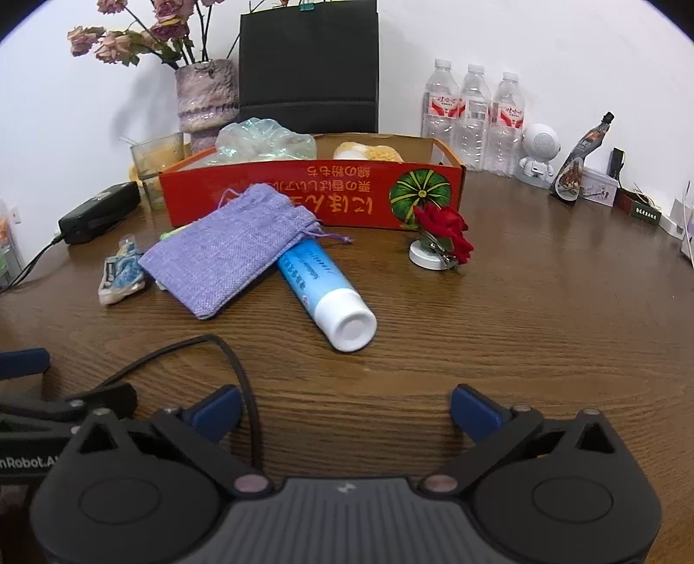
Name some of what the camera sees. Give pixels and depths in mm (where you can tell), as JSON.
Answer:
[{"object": "black cable", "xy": [206, 338]}, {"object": "rose", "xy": [443, 228], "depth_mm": 226}]

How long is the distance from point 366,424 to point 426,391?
37mm

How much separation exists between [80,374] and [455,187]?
33.9 cm

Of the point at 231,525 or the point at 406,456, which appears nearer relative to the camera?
the point at 231,525

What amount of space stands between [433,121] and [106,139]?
0.868 metres

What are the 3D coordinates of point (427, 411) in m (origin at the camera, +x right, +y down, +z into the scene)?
(0.039, 0.050, 0.150)

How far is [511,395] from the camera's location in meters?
0.155

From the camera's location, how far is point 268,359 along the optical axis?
177 millimetres

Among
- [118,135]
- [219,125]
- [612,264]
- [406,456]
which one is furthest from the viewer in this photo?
[118,135]

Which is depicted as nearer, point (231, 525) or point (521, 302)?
point (231, 525)

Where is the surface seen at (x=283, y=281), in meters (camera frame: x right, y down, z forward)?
(-0.049, -0.022, 0.239)

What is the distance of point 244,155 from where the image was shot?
0.349m

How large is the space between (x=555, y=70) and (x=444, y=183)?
525 mm

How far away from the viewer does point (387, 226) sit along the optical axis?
1.013ft

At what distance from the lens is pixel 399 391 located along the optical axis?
16.0cm

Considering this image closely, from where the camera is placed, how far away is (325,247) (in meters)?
0.280

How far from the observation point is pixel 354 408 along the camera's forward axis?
0.499ft

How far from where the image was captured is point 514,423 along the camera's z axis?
0.253 feet
